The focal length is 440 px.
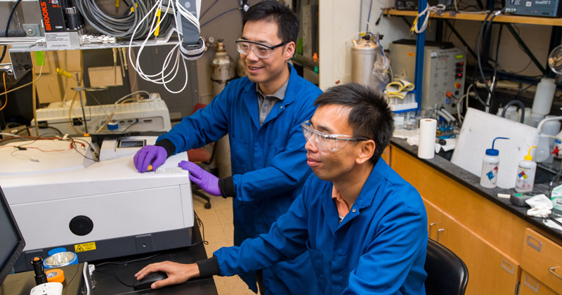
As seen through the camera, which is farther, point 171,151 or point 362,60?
point 362,60

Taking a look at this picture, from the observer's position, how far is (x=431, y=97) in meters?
2.77

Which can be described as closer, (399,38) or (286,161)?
(286,161)

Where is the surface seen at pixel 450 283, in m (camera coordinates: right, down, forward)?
(0.48, 0.38, 1.24)

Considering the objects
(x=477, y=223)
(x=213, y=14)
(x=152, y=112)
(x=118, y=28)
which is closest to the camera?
(x=118, y=28)

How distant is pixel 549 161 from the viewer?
2.15m

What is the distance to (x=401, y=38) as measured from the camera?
3.09 metres

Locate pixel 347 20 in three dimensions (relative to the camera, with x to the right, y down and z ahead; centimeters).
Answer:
(44, -85, 296)

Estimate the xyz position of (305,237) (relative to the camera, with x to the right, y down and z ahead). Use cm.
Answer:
(8, 29, 142)

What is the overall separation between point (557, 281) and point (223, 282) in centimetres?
179

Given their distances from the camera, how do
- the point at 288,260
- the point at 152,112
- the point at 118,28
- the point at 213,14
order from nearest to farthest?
1. the point at 118,28
2. the point at 288,260
3. the point at 152,112
4. the point at 213,14

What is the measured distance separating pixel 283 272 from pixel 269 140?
0.53 m

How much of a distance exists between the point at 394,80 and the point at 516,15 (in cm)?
95

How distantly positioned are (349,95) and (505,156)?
1.21 meters

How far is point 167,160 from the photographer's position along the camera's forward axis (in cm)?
160

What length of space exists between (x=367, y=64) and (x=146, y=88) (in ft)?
6.12

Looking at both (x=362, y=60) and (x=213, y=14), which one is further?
(x=213, y=14)

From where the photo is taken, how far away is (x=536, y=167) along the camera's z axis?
202 centimetres

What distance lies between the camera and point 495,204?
1928mm

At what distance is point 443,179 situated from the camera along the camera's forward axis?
2.28 m

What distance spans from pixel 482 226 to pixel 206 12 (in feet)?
10.2

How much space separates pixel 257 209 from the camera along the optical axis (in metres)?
1.82

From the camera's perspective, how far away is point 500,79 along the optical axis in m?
2.71
